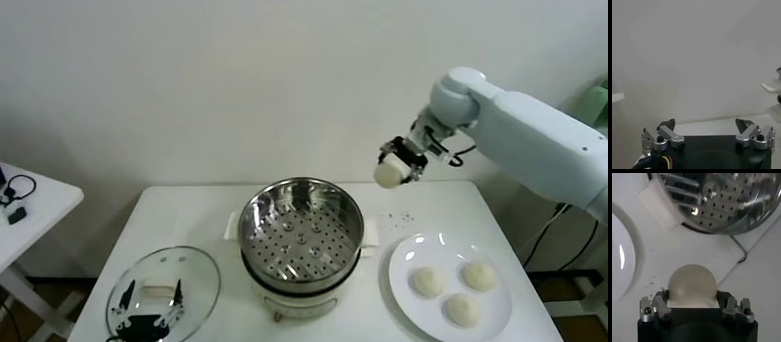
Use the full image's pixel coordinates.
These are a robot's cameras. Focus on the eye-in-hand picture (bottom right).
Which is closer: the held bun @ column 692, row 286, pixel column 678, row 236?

the held bun @ column 692, row 286

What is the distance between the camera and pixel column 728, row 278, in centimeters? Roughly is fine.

59 cm

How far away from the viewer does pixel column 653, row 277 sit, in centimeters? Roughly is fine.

47 cm

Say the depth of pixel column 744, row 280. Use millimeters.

622 mm

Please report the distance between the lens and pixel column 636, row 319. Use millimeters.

461 mm

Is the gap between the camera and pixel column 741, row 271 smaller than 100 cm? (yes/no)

yes

